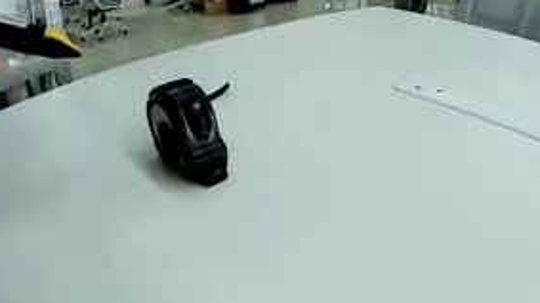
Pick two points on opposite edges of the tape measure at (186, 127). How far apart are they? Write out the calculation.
Actual span ≈ 9.4 cm
Edges: (186, 79), (186, 180)
Span in the image = 180 - 79 = 101 px
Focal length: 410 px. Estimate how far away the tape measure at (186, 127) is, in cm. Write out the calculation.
Depth = focal length * actual span / span in the image = 410 * 9.4 / 101 = 38.2 cm
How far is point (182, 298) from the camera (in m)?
0.25
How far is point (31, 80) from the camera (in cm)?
97.1
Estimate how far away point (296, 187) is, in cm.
36.5
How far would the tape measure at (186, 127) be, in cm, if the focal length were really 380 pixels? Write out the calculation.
Depth = focal length * actual span / span in the image = 380 * 9.4 / 101 = 35.4 cm
